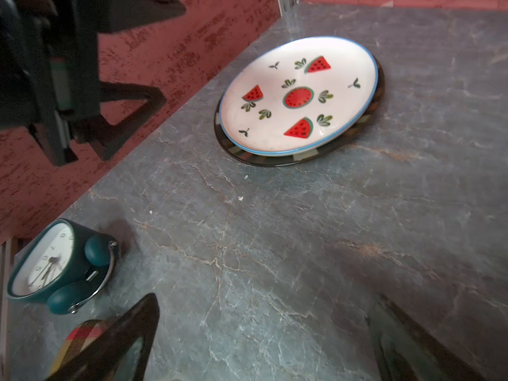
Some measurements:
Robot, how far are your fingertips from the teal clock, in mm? 243 millimetres
